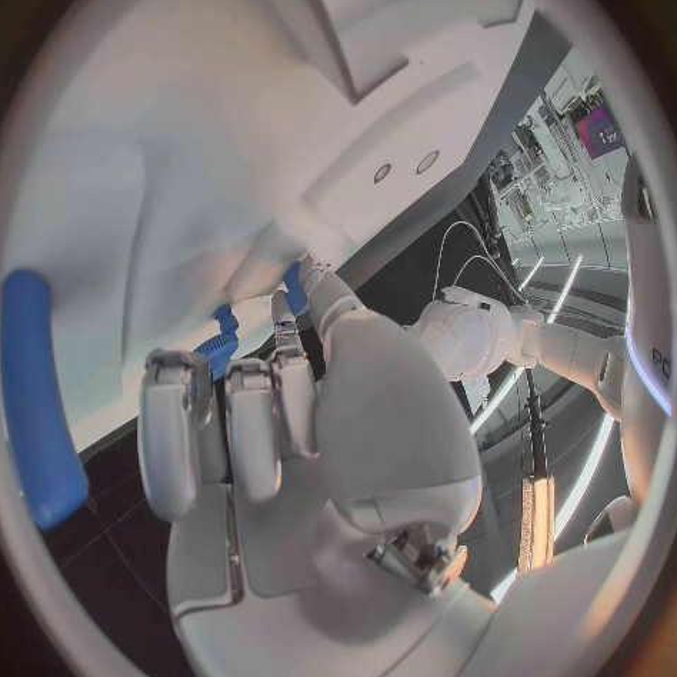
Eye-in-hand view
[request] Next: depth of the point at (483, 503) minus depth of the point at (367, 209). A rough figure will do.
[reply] 1443 millimetres
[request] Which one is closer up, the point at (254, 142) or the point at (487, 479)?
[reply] the point at (254, 142)
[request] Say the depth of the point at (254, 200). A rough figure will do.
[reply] 71 millimetres
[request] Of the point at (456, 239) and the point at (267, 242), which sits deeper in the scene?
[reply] the point at (456, 239)
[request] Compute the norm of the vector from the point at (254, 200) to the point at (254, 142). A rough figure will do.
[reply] 24 millimetres
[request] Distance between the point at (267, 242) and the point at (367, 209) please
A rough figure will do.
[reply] 82 millimetres
